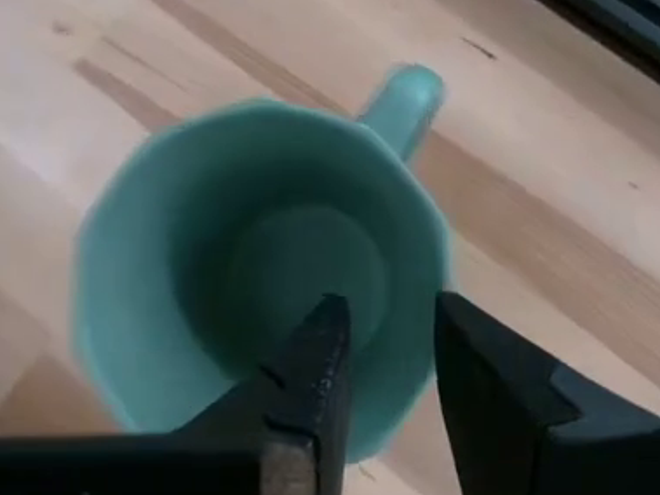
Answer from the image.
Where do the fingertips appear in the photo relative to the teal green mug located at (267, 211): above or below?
In the photo, the fingertips are below the teal green mug located at (267, 211).

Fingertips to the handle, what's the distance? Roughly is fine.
About 59 mm.

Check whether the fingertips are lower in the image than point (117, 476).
No.

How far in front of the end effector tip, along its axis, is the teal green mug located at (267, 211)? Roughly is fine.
Still 62 mm.

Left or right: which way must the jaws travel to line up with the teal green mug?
Left, that's it.

